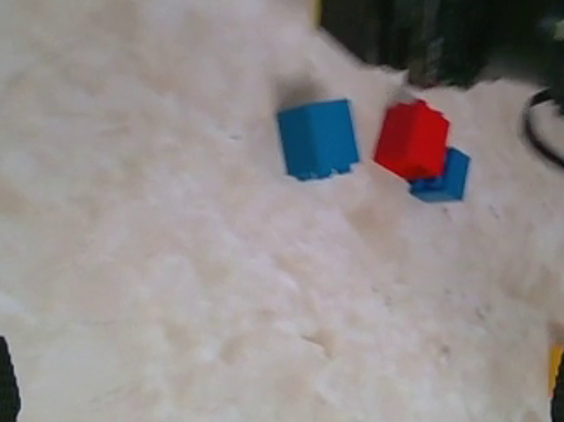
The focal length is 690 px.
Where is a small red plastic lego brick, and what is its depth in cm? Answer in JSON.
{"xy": [413, 132], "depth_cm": 42.6}
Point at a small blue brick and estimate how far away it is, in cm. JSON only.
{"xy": [436, 190], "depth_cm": 44.2}
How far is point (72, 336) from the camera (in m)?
0.32
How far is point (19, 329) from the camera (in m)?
0.30
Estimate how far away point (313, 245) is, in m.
0.41
